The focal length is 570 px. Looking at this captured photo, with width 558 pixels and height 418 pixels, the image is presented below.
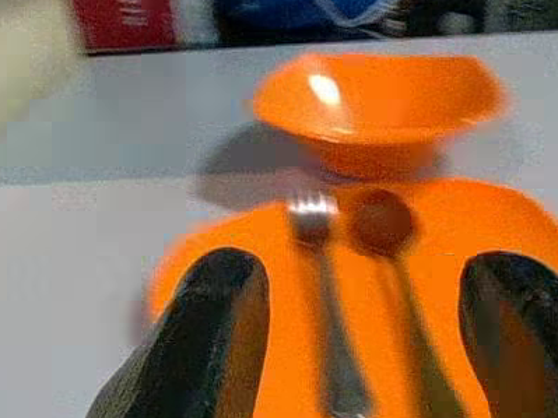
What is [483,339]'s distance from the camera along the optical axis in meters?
0.094

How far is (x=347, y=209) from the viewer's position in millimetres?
352

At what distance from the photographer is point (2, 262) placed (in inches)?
14.06

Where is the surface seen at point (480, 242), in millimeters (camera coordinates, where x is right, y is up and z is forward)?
(113, -19, 310)

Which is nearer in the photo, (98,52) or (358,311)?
(358,311)

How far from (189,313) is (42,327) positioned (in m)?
0.251

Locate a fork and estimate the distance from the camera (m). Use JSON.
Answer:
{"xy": [332, 313], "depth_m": 0.270}

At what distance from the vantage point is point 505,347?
0.270 ft

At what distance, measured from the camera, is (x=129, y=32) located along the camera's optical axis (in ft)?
2.728

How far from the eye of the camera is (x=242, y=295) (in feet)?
0.270

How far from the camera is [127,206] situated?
0.405 m

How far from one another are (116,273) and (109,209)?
8.4cm

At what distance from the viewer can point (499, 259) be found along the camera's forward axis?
9.2 centimetres

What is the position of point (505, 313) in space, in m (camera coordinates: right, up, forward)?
(0.034, -0.016, 0.082)

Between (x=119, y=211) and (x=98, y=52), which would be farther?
(x=98, y=52)

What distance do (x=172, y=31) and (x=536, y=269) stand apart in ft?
2.658

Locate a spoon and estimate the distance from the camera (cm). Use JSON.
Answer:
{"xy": [406, 305], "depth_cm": 27.5}

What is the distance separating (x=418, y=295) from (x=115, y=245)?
191 millimetres

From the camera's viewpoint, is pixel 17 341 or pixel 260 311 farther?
pixel 17 341
